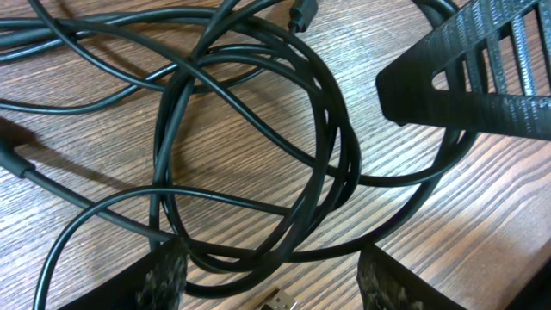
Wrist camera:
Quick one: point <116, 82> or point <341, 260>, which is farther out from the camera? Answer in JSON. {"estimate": "point <341, 260>"}
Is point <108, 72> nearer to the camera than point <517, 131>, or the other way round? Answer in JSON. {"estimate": "point <517, 131>"}
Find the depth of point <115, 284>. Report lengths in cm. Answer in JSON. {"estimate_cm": 6.1}
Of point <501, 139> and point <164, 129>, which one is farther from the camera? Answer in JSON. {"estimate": "point <501, 139>"}
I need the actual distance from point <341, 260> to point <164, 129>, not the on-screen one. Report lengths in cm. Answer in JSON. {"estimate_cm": 13.3}
